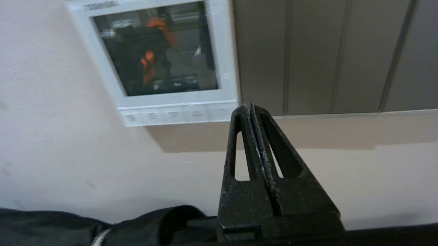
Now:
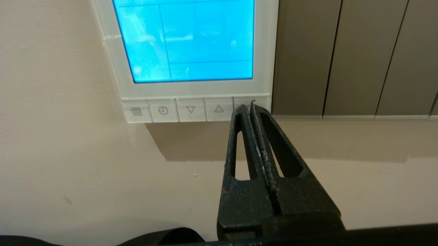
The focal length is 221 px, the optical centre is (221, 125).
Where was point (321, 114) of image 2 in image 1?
[285, 115]
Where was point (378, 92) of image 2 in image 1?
[331, 95]
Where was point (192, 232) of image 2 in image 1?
[194, 209]
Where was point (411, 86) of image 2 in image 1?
[360, 89]
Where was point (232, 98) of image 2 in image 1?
[207, 104]
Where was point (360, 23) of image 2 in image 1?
[307, 40]
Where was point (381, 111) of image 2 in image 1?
[335, 111]
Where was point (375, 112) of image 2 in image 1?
[330, 112]
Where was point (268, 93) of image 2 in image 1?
[235, 100]
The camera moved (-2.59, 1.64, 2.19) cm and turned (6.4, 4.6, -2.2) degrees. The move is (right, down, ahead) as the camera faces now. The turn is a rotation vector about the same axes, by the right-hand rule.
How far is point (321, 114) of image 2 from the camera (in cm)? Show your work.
Same point in image 1: (285, 115)
Lens distortion: small
With the camera's turn undone = (285, 115) rotated by (-6.4, -4.6, 2.2) degrees = (266, 142)
Parallax in x = 266 − 321 = -55 px
Pixels from centre = 266 − 221 = 45 px
Depth = (focal length × move right − pixels from centre × move ahead) / parallax = (221 × (-2.59) − 45 × 2.19) / (-55) = (-572.39 − 98.55) / (-55) = -670.94 / (-55) = 12.2 cm
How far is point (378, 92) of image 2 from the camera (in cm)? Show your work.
Same point in image 1: (331, 95)
Lens distortion: small
With the camera's turn undone = (331, 95) rotated by (-6.4, -4.6, 2.2) degrees = (309, 124)
Parallax in x = 309 − 378 = -69 px
Pixels from centre = 309 − 221 = 88 px
Depth = (focal length × move right − pixels from centre × move ahead) / parallax = (221 × (-2.59) − 88 × 2.19) / (-69) = (-572.39 − 192.72) / (-69) = -765.11 / (-69) = 11.1 cm
